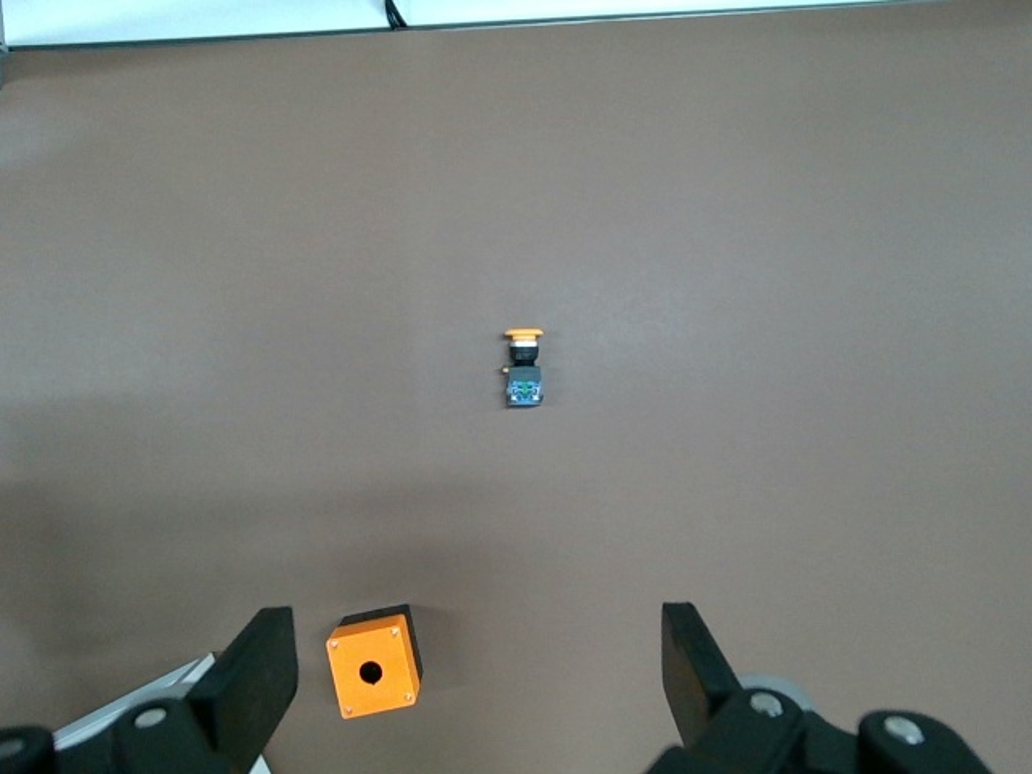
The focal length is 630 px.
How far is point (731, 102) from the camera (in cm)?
64.4
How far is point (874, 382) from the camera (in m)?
0.652
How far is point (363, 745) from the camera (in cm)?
65.4
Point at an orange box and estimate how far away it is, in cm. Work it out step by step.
Pixel: (371, 649)
Opposite edges: (331, 671), (418, 652)
Size in pixels = sqrt((418 - 331)^2 + (671 - 652)^2) = 89 px
True size ≈ 8.3 cm
Depth = focal length * true size / size in pixels = 630 * 8.3 / 89 = 58.8 cm
